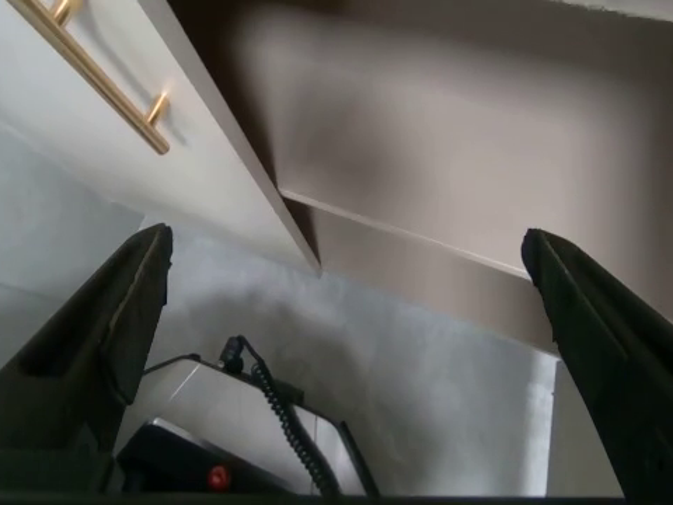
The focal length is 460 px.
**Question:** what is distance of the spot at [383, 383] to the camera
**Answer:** 81.4 cm

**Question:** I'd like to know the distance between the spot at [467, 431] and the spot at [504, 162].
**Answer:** 50.4 cm

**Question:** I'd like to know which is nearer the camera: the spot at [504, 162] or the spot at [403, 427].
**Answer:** The spot at [504, 162]

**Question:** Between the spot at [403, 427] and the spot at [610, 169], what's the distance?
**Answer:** 53.4 cm

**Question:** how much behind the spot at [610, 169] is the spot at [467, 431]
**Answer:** 32.8 cm

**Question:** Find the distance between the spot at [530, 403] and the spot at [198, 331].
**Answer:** 60.8 cm

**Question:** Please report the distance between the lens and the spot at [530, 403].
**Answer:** 77.7 cm

